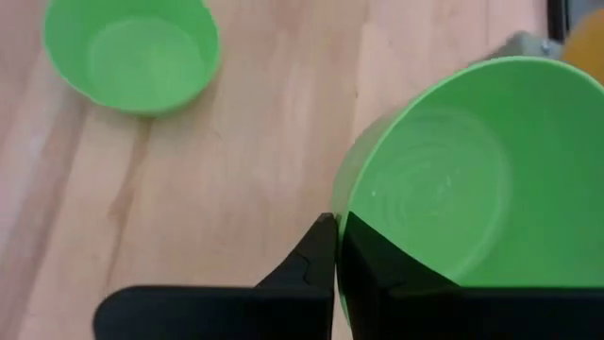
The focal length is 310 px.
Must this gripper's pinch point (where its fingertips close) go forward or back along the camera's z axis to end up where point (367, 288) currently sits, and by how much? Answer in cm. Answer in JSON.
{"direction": "back", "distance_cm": 3.9}

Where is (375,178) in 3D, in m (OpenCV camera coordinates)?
(0.031, 0.003, 0.132)

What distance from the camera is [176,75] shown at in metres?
0.274

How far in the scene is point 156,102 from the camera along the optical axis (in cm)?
26.4

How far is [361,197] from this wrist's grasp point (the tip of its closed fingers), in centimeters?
2.8

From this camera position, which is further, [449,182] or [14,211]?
[14,211]

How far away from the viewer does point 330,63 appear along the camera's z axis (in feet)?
1.078

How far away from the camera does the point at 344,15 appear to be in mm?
347

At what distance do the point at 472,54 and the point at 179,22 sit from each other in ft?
1.160

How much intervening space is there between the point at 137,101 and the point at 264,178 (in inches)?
4.99

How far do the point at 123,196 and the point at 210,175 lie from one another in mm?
71

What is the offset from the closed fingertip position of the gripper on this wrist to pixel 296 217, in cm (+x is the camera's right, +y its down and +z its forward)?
(-1.7, 2.4, 17.7)

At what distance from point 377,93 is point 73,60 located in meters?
0.280

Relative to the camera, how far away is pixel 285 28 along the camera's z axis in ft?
1.051

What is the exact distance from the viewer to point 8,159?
22.9 cm

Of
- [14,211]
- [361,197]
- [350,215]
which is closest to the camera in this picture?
[350,215]

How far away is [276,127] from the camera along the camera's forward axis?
29.7cm

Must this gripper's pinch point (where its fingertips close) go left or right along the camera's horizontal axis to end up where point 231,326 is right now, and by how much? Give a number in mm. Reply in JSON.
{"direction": "left", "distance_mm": 19}

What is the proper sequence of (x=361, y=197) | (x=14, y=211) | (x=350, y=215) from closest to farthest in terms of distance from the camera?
(x=350, y=215)
(x=361, y=197)
(x=14, y=211)

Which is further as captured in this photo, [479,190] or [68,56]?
[68,56]

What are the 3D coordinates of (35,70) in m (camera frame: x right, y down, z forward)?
(-0.216, -0.082, 0.245)

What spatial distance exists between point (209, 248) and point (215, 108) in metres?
0.126

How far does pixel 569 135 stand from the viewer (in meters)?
0.128

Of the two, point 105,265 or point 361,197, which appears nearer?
point 361,197

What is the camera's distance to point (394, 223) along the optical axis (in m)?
0.142

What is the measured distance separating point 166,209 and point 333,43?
23.9 cm

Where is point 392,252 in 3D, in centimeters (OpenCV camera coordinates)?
(2.1, 1.9, 7.4)
